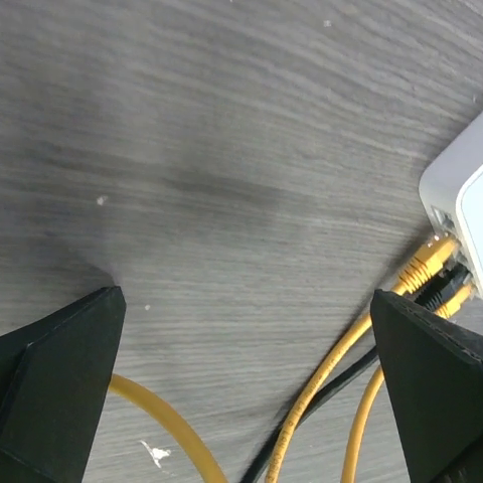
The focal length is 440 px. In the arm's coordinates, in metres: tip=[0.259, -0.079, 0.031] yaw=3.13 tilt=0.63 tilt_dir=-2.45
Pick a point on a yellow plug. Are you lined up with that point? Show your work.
Yellow plug: pixel (427, 262)
Going straight down, the gripper lands at: (215, 265)
Error right in the picture ≈ 0.106 m
Error up in the picture ≈ -0.022 m
Picture right, in the arm's axes = (cos(yaw), sin(yaw)) = (cos(3.13), sin(3.13)) = (-1.000, 0.012)
Picture up, in the arm's axes = (-sin(yaw), cos(yaw)) = (-0.012, -1.000)
Move = error right * picture right + error up * picture up = 0.106 * (-1.000, 0.012) + (-0.022) * (-0.012, -1.000) = (-0.106, 0.023) m
Goal = tip + move = (0.259, -0.079) + (-0.106, 0.023) = (0.153, -0.056) m
Distance to move = sqrt((-0.106)^2 + 0.023^2) = 0.108 m
Lined up (within 0.02 m)? 0.108 >= 0.02, so no
